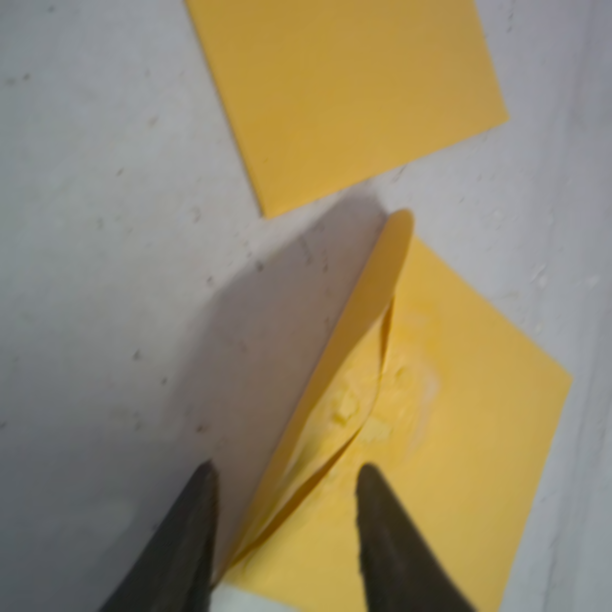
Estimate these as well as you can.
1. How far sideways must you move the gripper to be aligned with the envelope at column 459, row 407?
Right by 53 mm.
